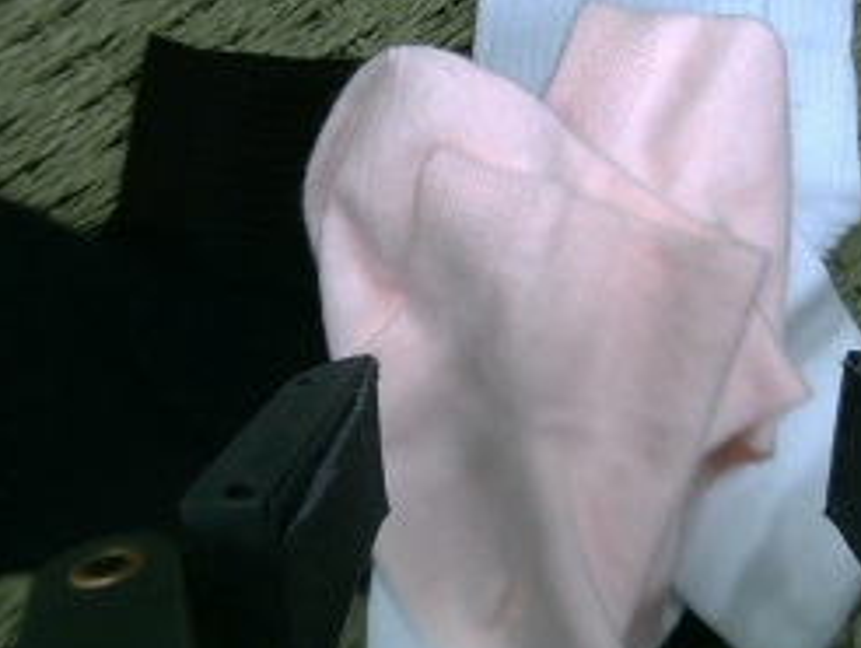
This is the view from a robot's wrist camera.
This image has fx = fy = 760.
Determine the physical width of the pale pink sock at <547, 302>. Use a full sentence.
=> A gripper closing on the pale pink sock at <547, 302> needs an opening of about 75 mm.
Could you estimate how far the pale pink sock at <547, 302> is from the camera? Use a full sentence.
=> The pale pink sock at <547, 302> sits 126 mm from the camera.
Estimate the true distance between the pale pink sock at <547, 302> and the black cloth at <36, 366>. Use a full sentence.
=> As the crow flies, the pale pink sock at <547, 302> to the black cloth at <36, 366> is 110 mm.
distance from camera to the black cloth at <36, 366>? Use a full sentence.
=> The range from the camera to the black cloth at <36, 366> is 156 mm.
